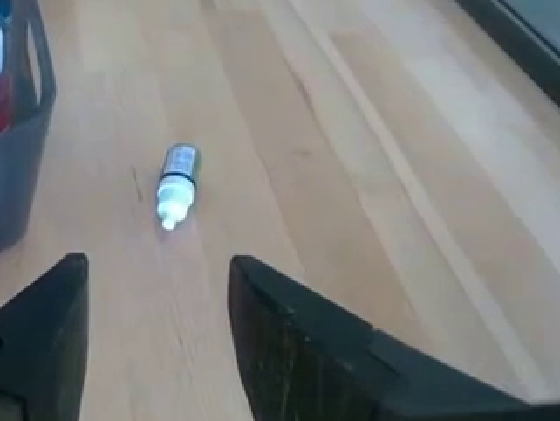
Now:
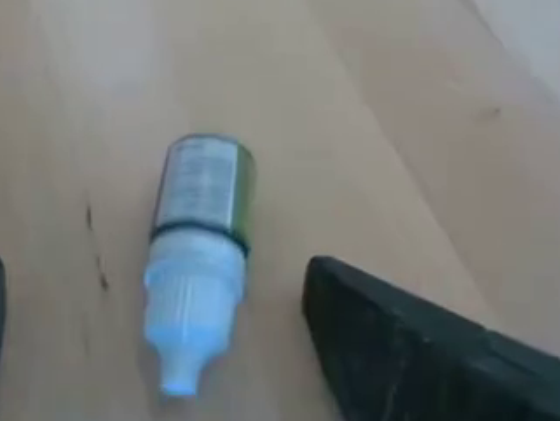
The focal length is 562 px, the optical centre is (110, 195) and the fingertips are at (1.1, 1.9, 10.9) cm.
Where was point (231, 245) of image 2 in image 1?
[190, 182]
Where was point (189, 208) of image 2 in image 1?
[176, 168]
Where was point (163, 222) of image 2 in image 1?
[166, 173]
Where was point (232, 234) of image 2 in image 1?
[190, 179]
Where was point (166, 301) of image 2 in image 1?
[165, 200]
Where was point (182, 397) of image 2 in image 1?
[169, 232]
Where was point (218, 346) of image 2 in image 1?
[182, 217]
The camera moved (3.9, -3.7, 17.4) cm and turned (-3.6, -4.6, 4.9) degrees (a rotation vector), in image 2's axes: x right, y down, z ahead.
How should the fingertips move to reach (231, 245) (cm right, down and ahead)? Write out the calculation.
Match in image 1: (190, 182)
Lens distortion: small
With the camera's turn undone = (190, 182) rotated by (3.6, 4.6, -4.9) degrees = (234, 137)
Shift in y = 137 - 245 = -108 px
Pixels from centre = 137 - 195 = -58 px
Depth = (focal length * move down - pixels from centre * move ahead) / shift = (562 * (-3.7) - (-58) * 17.4) / (-108) = (-2079.4 - (-1009.2)) / (-108) = -1070.2 / (-108) = 9.9 cm
Right of the camera = (x - centre x) * depth / focal length = (231 - 110) * 9.9 / 562 = 2.1 cm
Down from the camera = (y - centre y) * depth / focal length = (245 - 195) * 9.9 / 562 = 0.9 cm
Offset = (right, down, depth) - fingertips = (2.1, 0.9, 9.9) - (1.1, 1.9, 10.9) = (1.0, -1.0, -1.0) cm
Between the fingers? maybe
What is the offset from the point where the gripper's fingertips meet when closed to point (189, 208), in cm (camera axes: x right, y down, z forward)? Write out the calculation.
Match in image 1: (176, 168)
Lens distortion: small
With the camera's turn undone = (176, 168) rotated by (3.6, 4.6, -4.9) degrees = (219, 124)
Shift in y = 124 - 208 = -84 px
Pixels from centre = 124 - 195 = -71 px
Depth = (focal length * move down - pixels from centre * move ahead) / shift = (562 * (-3.7) - (-71) * 17.4) / (-84) = (-2079.4 - (-1235.4)) / (-84) = -844 / (-84) = 10.0 cm
Right of the camera = (x - centre x) * depth / focal length = (189 - 110) * 10.0 / 562 = 1.4 cm
Down from the camera = (y - centre y) * depth / focal length = (208 - 195) * 10.0 / 562 = 0.2 cm
Offset = (right, down, depth) - fingertips = (1.4, 0.2, 10.0) - (1.1, 1.9, 10.9) = (0.3, -1.7, -0.9) cm
Between the fingers? no
